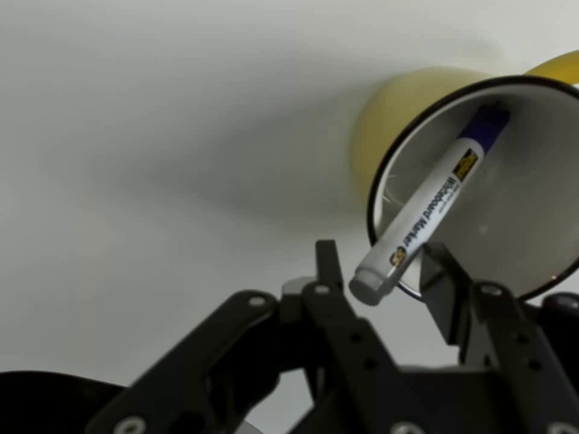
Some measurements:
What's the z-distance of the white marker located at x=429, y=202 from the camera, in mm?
Around 165 mm.
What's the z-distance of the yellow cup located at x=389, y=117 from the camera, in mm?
Around 204 mm.
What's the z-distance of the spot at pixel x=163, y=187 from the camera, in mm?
Around 255 mm.
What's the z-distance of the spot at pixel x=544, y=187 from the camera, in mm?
Around 183 mm.
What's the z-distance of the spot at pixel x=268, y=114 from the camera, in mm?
Around 238 mm.
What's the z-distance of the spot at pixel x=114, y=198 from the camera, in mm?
Around 257 mm.
